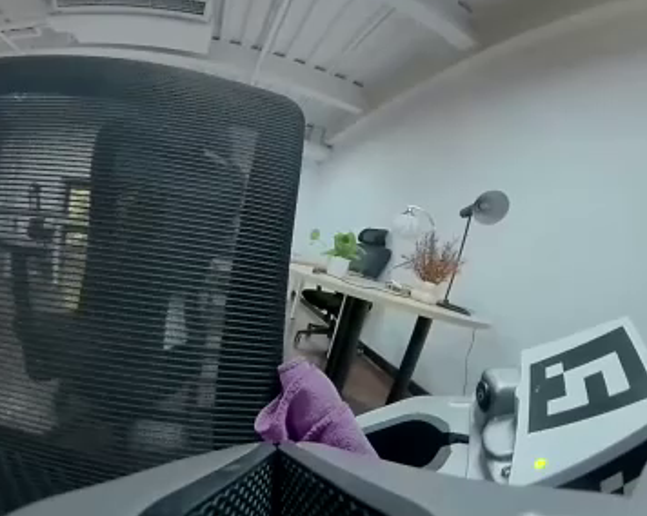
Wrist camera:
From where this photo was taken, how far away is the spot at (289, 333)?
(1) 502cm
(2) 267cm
2
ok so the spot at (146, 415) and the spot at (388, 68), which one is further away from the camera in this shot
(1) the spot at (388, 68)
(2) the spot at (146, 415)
1
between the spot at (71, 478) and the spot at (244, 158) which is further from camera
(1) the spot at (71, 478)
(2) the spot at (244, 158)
2
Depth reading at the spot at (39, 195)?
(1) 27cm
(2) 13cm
2
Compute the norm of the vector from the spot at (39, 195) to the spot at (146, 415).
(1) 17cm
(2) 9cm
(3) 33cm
1
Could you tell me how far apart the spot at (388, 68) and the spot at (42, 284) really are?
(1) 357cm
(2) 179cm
1
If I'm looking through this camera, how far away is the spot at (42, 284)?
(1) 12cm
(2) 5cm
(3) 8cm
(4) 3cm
1
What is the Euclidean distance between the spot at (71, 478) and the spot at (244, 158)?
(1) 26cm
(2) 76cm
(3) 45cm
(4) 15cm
1
